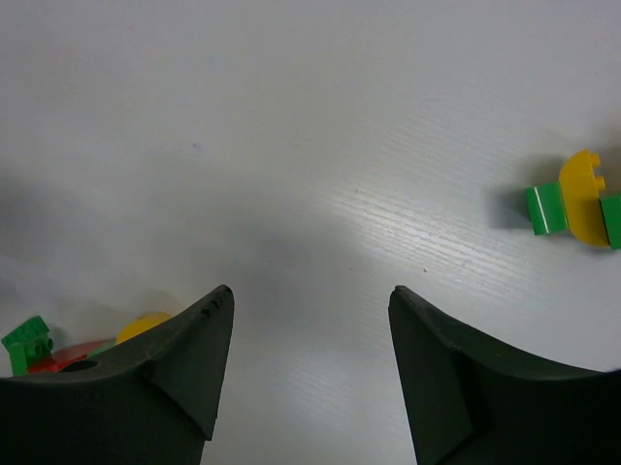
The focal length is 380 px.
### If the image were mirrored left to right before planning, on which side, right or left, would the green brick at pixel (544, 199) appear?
left

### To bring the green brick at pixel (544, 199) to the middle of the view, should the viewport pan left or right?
right

